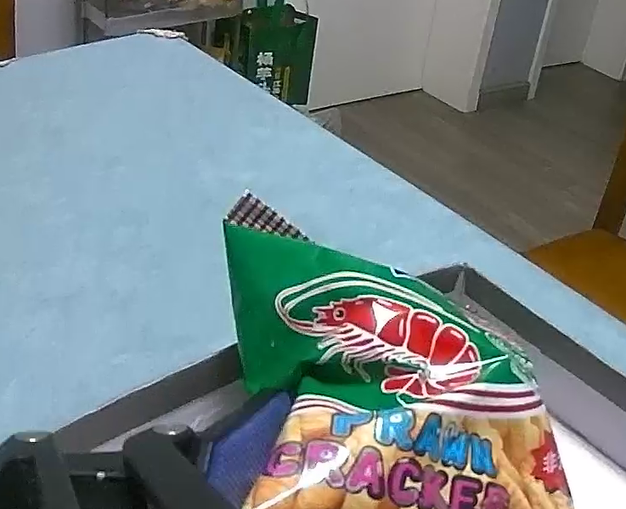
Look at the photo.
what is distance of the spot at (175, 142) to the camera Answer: 38.2 centimeters or so.
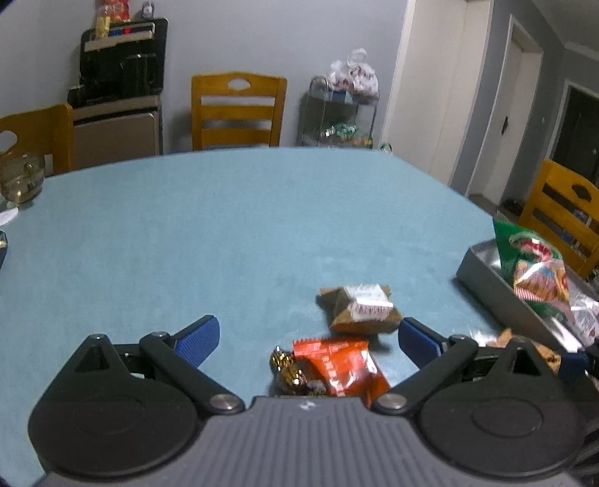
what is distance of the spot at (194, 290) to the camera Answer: 22.7 centimeters or so.
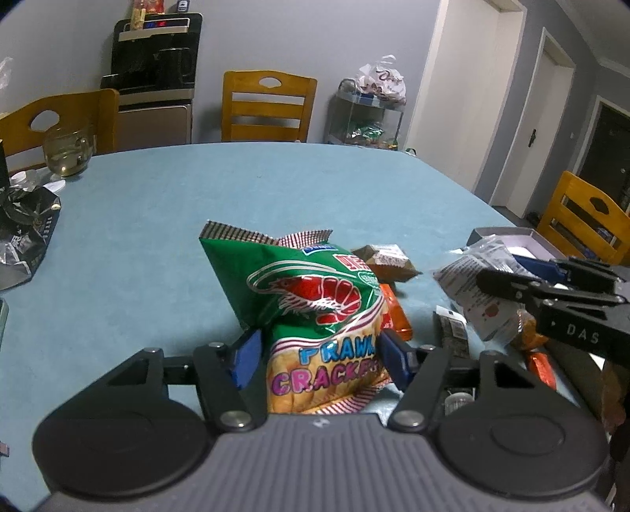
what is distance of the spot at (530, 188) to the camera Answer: 266.6 centimeters or so.
